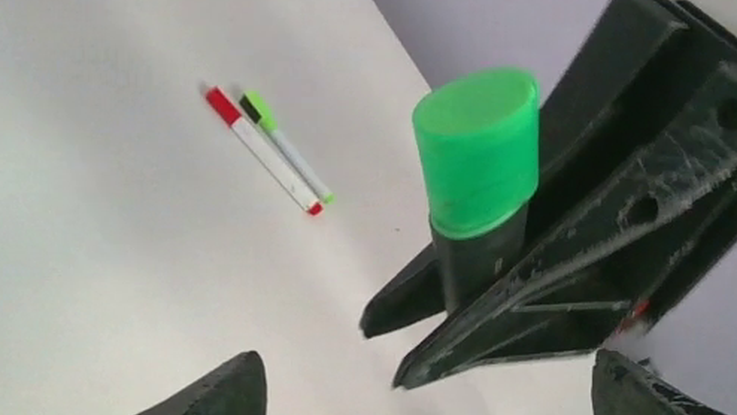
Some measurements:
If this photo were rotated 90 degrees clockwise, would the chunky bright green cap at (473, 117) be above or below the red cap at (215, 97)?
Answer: below
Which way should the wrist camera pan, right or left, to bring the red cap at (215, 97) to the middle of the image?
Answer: left
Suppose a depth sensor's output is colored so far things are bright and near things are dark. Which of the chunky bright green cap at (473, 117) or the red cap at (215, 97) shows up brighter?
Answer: the red cap
